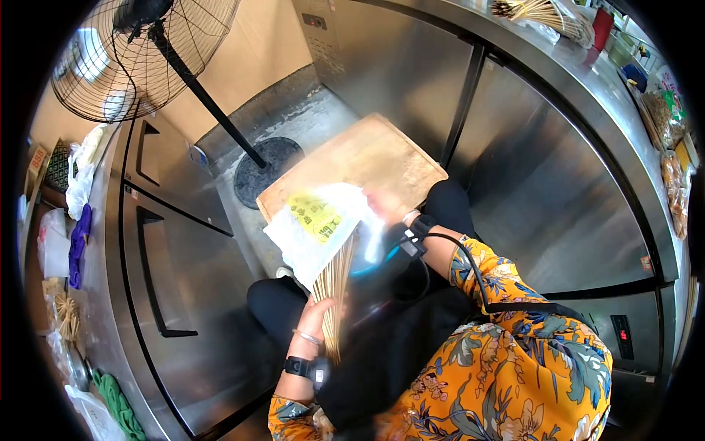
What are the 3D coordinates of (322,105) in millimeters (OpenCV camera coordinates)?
(-241, -741, 1244)

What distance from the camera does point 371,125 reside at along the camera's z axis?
0.678 metres

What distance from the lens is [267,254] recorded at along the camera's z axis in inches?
40.44

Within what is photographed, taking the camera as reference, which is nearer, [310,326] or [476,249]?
[476,249]

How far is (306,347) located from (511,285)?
1.201 ft

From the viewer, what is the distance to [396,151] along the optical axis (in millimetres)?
640

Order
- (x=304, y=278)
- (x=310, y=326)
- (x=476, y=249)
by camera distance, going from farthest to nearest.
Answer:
(x=304, y=278) > (x=310, y=326) > (x=476, y=249)

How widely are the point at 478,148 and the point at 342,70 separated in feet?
2.264

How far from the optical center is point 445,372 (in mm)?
182

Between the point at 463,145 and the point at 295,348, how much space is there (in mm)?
677

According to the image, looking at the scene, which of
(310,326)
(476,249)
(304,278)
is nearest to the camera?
(476,249)

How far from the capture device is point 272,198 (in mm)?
650

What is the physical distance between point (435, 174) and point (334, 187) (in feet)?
0.953

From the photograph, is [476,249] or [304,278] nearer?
[476,249]

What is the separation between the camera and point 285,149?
1.112 metres

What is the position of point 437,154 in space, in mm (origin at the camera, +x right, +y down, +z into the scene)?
(246, -231, 685)

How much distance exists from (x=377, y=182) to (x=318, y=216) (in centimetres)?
22.6

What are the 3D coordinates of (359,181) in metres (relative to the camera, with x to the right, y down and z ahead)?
(-0.006, -0.126, 0.630)

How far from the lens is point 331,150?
0.671m

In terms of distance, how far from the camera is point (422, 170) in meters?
0.616

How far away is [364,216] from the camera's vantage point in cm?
46.1

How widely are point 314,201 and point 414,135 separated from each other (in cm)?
48.1
